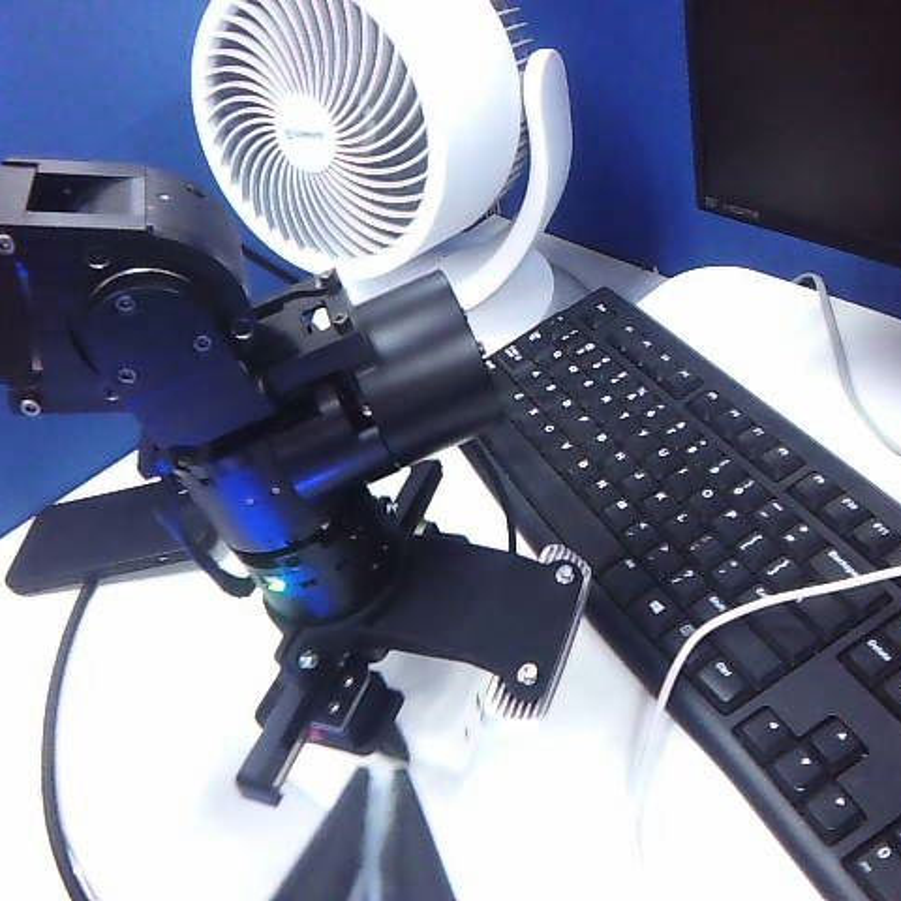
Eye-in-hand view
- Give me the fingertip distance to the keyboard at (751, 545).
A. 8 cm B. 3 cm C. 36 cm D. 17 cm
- C.
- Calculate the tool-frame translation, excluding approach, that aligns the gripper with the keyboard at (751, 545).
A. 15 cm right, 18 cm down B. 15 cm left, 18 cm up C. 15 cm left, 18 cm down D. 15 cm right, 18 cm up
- A.
